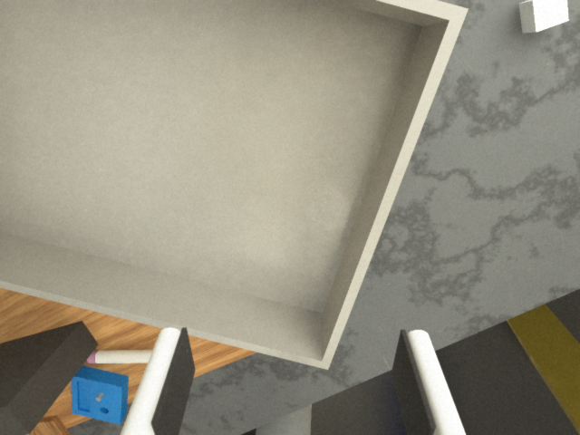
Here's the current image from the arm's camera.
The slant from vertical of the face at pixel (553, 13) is 90°.
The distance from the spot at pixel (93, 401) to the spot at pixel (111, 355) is 0.078 metres.
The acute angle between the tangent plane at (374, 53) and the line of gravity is 90°.
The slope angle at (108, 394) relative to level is 1°.
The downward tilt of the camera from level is 66°.
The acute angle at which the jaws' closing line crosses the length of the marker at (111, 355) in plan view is 6°.
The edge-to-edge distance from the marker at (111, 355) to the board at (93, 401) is 0.019 metres.
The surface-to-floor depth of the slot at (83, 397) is 0.003 metres.
